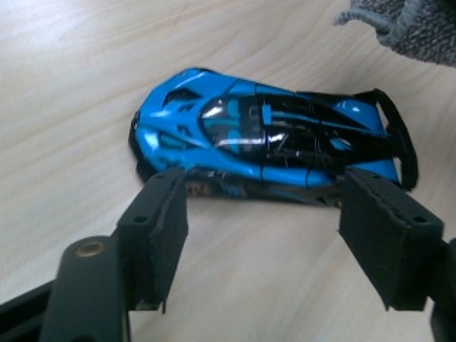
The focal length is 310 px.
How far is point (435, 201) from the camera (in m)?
0.205
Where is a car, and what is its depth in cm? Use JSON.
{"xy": [264, 141], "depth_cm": 14.9}
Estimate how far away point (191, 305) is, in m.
0.135
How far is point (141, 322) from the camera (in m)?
0.127
